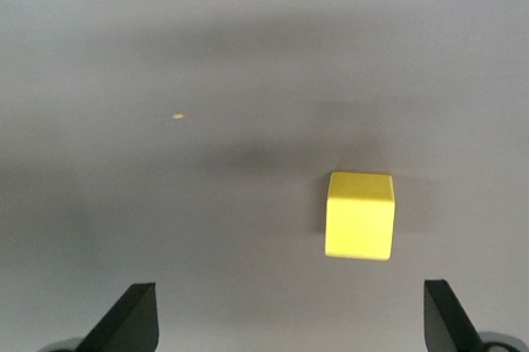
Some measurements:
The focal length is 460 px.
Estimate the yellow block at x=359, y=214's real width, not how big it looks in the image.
5.0 cm.
